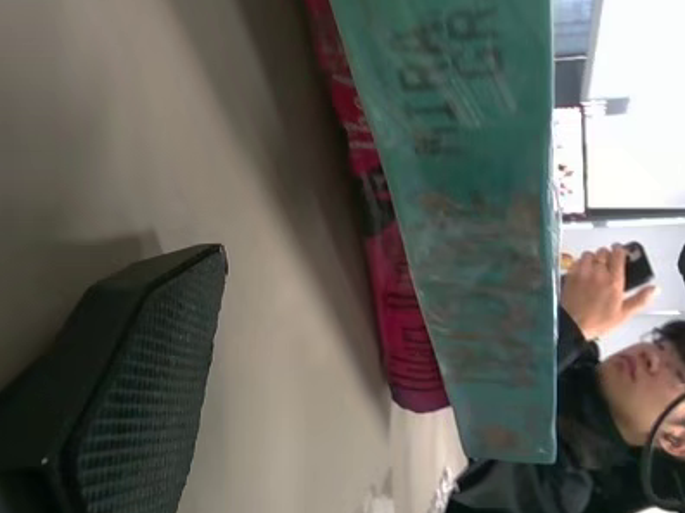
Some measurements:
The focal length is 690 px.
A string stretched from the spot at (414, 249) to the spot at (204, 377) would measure three inches.
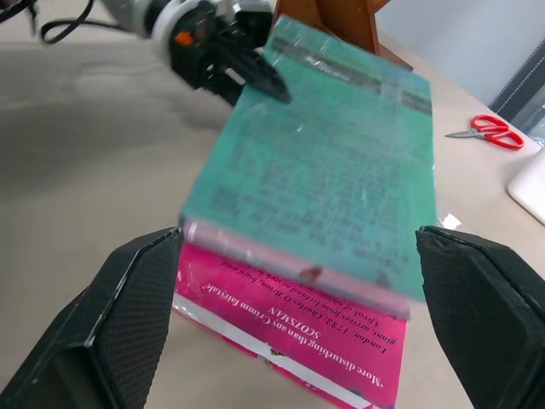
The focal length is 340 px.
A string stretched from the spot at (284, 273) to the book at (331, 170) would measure three inches.
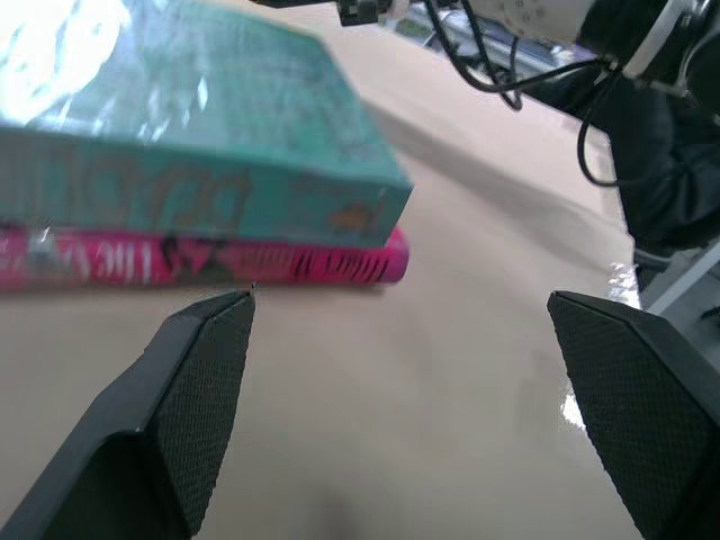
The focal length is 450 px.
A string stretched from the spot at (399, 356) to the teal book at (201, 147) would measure four inches.
